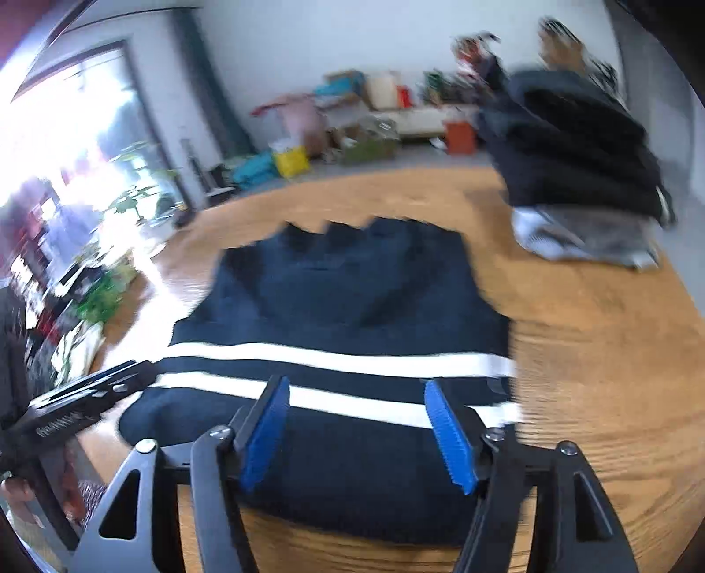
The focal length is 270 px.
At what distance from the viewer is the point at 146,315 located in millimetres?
374

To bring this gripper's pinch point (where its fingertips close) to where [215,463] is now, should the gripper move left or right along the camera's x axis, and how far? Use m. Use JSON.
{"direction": "left", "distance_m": 0.038}

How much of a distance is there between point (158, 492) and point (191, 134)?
3.090 meters

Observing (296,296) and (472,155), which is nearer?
(296,296)

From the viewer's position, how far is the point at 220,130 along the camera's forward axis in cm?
219.1

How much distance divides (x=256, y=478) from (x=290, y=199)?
546 millimetres

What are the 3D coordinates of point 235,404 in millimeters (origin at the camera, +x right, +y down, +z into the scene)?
(-94, 77, 193)

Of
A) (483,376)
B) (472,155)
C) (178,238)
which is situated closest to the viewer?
(483,376)

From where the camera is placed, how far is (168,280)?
17.22 inches

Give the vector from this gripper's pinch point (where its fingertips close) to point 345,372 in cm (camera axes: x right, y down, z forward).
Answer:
(-0.6, 1.1, 6.7)

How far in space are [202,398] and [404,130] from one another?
2.280m

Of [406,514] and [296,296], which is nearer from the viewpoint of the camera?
[406,514]

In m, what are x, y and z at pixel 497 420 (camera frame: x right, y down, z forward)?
(0.092, 0.072, 0.145)

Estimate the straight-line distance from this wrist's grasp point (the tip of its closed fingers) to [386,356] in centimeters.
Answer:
7.3

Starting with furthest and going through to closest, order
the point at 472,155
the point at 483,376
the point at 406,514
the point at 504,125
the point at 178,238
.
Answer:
the point at 472,155, the point at 178,238, the point at 504,125, the point at 483,376, the point at 406,514

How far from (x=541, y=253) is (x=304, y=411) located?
28.4cm

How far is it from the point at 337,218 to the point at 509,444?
1.261 feet

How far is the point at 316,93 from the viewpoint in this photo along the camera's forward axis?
1621 millimetres

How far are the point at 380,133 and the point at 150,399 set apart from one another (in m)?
2.001

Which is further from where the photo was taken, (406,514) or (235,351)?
(235,351)

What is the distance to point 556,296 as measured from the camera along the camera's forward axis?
0.206 m

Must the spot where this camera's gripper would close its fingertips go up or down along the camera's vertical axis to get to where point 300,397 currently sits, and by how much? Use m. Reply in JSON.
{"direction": "down", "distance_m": 0.028}

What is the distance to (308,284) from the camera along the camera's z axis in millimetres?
282

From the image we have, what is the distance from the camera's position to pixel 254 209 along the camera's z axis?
550mm

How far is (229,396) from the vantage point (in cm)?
20.0

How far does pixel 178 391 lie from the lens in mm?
213

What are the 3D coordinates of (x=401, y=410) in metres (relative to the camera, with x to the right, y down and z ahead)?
(0.032, 0.067, 0.167)
